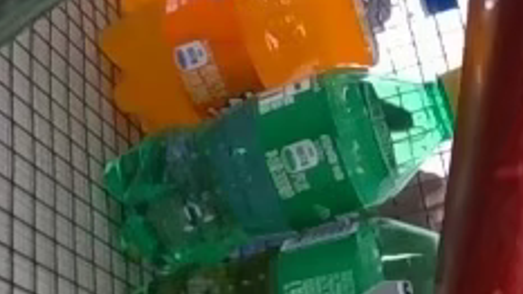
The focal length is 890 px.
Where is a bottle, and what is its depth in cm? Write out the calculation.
Location: (319, 149)
Endpoints: (269, 94), (312, 226)
Size in the image = sqrt((312 - 269)**2 + (226 - 94)**2) = 139 px
True size ~ 5.9 cm
Distance from the camera = focal length * true size / size in the image = 890 * 5.9 / 139 = 37.8 cm
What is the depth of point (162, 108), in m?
0.43
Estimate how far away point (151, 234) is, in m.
0.39
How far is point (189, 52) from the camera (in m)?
0.41
